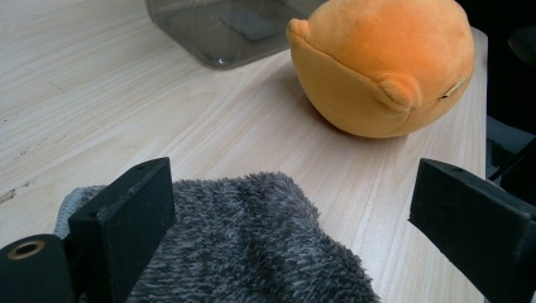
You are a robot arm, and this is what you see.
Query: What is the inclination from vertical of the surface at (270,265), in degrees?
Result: about 19°
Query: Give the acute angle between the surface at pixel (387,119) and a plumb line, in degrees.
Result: about 21°
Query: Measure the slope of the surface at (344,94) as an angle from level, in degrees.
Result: about 82°
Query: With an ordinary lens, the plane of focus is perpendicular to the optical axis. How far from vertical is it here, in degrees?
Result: about 49°
